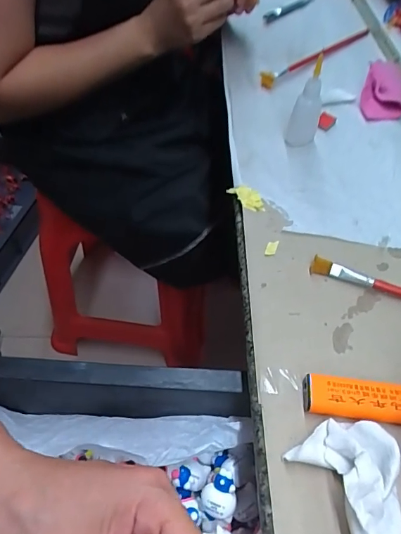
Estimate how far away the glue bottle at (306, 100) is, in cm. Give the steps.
Edges: (322, 53), (290, 146)
Real size across the view: about 10.0 cm
Apparent size = sqrt((322 - 290)^2 + (146 - 53)^2) = 98 px
Focal length: about 420 px
Depth = focal length * real size / apparent size = 420 * 10.0 / 98 = 42.9 cm
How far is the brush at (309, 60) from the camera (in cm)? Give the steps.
Edges: (260, 78), (368, 33)
Real size across the view: about 16.2 cm
Apparent size = sqrt((368 - 260)^2 + (78 - 33)^2) = 117 px
Depth = focal length * real size / apparent size = 420 * 16.2 / 117 = 58.2 cm
